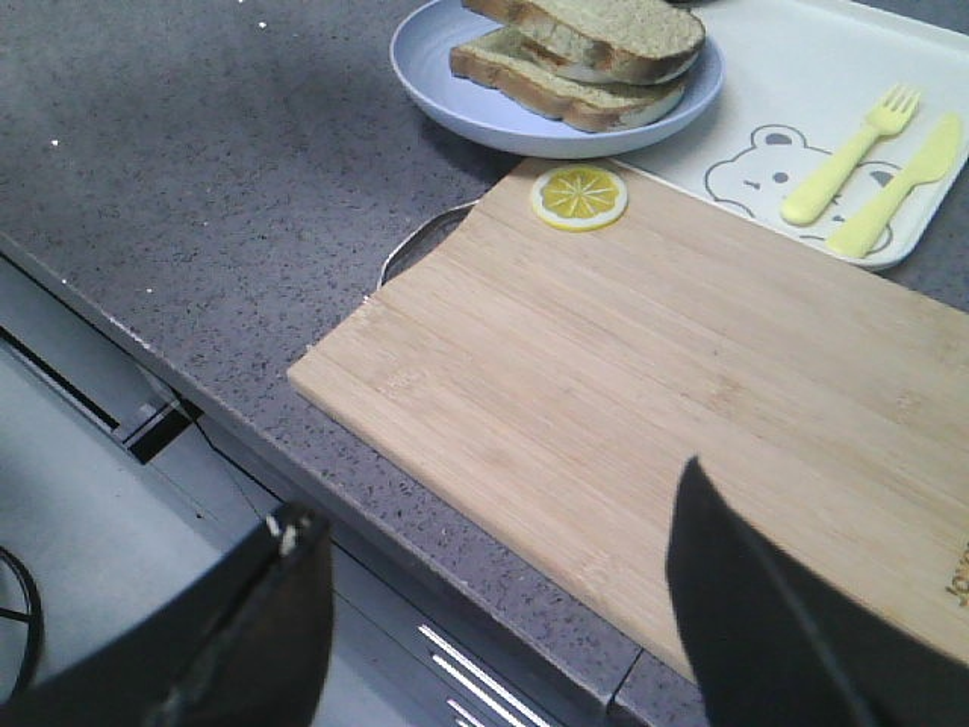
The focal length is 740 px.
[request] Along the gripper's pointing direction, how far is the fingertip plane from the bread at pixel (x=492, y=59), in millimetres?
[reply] 439
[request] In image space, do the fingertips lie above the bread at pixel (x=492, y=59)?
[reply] no
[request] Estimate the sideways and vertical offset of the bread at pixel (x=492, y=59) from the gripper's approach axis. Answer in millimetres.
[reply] 2 right; 74 up
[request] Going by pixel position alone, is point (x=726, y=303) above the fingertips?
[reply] yes
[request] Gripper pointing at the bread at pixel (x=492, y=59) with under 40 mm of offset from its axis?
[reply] no
